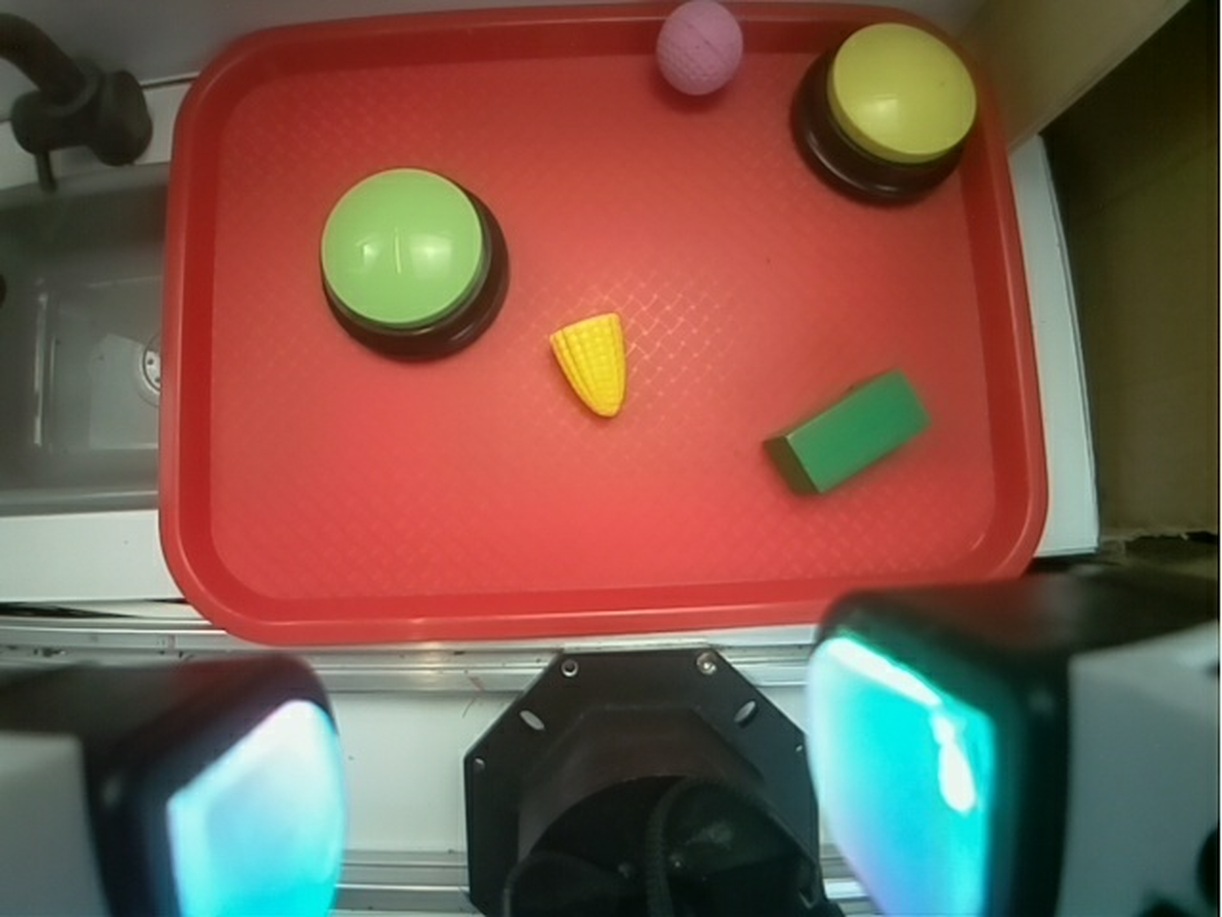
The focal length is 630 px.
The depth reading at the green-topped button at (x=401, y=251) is 26 centimeters.
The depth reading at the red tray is 29 centimeters.
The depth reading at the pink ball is 28 centimeters.
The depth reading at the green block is 27 centimeters.
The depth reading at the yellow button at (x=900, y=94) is 27 centimeters.
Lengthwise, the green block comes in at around 7 centimeters.
